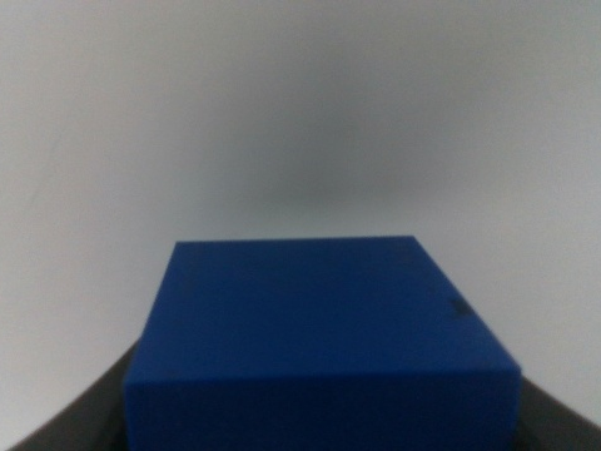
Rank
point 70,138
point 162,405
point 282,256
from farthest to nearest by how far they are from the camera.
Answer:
point 70,138
point 282,256
point 162,405

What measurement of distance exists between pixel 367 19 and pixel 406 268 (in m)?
0.075

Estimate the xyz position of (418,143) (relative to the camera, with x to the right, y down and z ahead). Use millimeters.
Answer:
(34, -23, 162)

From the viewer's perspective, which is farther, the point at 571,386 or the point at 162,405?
the point at 571,386

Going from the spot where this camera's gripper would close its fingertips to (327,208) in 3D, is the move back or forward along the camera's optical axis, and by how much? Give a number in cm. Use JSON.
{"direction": "forward", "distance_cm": 4.6}

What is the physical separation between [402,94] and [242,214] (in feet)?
0.184

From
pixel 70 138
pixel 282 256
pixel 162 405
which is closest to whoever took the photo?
pixel 162 405

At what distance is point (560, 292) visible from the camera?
0.578ft

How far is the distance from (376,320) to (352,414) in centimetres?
1.8

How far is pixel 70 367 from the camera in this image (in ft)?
0.550

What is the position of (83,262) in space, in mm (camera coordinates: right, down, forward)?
(-62, 11, 161)

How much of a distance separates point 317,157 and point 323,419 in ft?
0.305

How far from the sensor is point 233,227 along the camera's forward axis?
0.535ft

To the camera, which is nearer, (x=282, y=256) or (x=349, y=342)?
(x=349, y=342)

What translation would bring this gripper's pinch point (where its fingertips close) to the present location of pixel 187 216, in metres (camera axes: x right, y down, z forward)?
(-0.034, -0.032, 0.042)

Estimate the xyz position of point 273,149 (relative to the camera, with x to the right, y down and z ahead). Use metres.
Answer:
(-0.008, -0.021, 0.159)

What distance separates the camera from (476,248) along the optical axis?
0.170 meters

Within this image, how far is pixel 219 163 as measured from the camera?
15.9cm

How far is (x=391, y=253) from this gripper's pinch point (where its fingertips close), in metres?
0.030

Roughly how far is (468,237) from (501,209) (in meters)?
0.012

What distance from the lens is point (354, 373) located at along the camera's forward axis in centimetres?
8.0

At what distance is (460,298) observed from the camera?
102 millimetres

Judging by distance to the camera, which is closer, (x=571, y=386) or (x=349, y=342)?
(x=349, y=342)

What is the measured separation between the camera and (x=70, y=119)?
152 millimetres

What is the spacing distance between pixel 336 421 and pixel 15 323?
0.121 m

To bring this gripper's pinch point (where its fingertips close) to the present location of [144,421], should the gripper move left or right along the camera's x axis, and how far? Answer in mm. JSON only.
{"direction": "left", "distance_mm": 23}

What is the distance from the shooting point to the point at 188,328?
90mm
